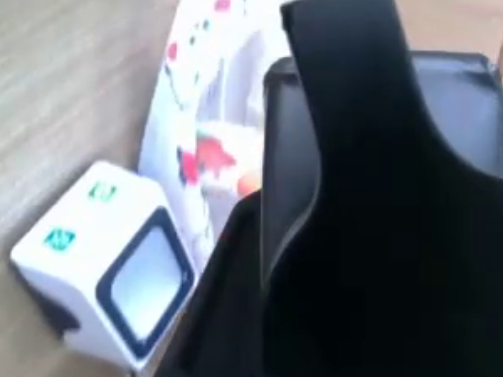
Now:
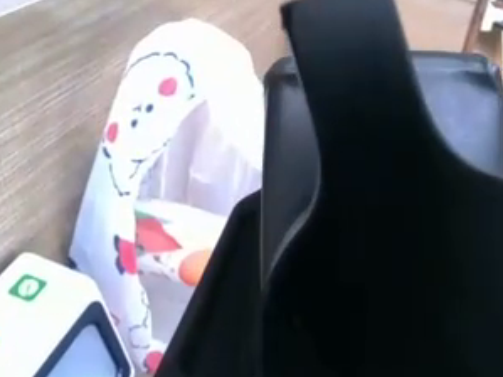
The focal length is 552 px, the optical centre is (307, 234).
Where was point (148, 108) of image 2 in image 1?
[205, 25]
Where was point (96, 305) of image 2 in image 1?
[162, 209]
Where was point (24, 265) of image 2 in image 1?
[99, 171]
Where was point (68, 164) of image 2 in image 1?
[135, 82]
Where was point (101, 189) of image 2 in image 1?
[164, 105]
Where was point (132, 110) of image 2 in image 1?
[190, 28]
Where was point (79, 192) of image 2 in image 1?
[145, 109]
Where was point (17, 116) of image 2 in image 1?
[89, 34]
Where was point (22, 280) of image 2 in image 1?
[97, 184]
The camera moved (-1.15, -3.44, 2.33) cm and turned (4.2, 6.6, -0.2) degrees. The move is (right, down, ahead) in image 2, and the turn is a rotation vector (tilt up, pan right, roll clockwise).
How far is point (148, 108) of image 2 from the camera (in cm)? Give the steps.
In image 1: (205, 25)
Lens distortion: small
Without the rotation = (205, 25) rotated by (-4.2, -6.6, 0.2) degrees = (142, 65)
Disparity in y = 65 - 108 = -43 px
Pixels from centre = 65 - 234 = -169 px
Depth = (focal length * move down - pixels from centre * move ahead) / disparity = (552 * (-3.44) - (-169) * 2.33) / (-43) = (-1898.88 - (-393.77)) / (-43) = -1505.11 / (-43) = 35.0 cm
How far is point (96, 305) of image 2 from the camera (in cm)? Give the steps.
In image 1: (162, 209)
Lens distortion: small
Without the rotation = (162, 209) rotated by (-4.2, -6.6, 0.2) degrees = (92, 249)
Disparity in y = 249 - 305 = -56 px
Pixels from centre = 249 - 234 = 15 px
Depth = (focal length * move down - pixels from centre * move ahead) / disparity = (552 * (-3.44) - 15 * 2.33) / (-56) = (-1898.88 - 34.95) / (-56) = -1933.83 / (-56) = 34.5 cm
